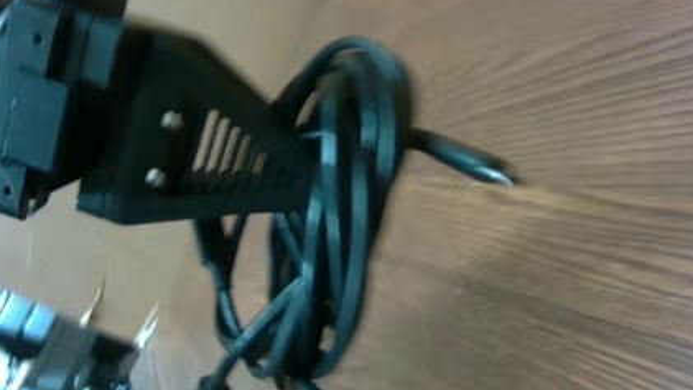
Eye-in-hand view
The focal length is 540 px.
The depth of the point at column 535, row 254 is 0.33 m.
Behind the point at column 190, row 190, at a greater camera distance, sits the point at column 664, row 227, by 0.08 m.
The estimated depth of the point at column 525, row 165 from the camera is 0.38 m.
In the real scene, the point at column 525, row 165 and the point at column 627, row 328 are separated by 0.14 m, point to point.
